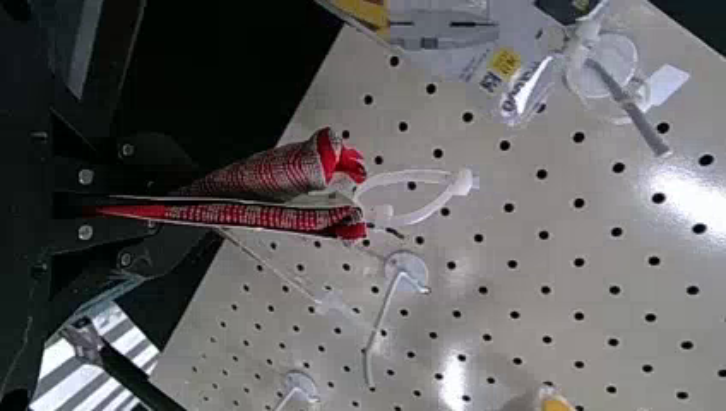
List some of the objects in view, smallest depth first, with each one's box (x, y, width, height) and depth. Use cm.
- clear blister package: [317, 0, 245, 127], 14.3 cm
- yellow object: [490, 48, 32, 32], 14.4 cm
- white pegboard: [154, 2, 572, 409], 24.0 cm
- white pegboard hook: [363, 252, 67, 135], 27.6 cm
- white pegboard hook: [217, 229, 153, 102], 31.3 cm
- white pegboard hook: [274, 372, 46, 39], 35.3 cm

